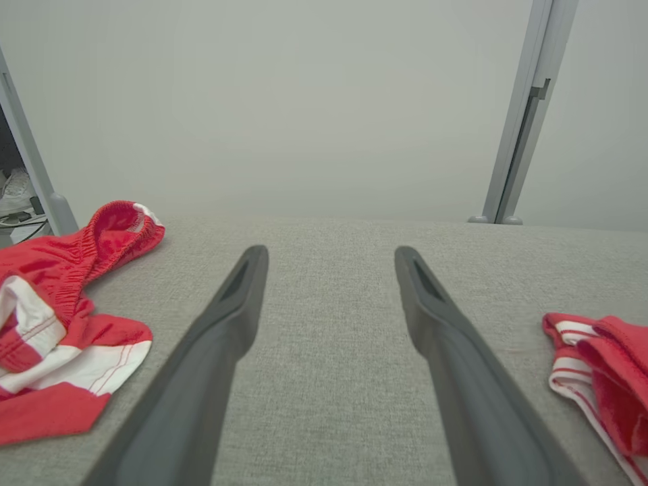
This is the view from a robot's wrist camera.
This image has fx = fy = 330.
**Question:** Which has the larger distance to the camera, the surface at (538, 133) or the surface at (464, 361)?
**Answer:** surface at (538, 133)

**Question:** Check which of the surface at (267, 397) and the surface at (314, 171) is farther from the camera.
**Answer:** surface at (314, 171)

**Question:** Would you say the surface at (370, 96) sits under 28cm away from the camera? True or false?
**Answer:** False

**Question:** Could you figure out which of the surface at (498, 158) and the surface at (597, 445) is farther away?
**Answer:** surface at (498, 158)

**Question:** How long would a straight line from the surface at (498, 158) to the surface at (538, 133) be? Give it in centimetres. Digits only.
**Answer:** 7.9

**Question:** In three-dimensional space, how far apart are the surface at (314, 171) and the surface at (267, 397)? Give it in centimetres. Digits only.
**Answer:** 52.6

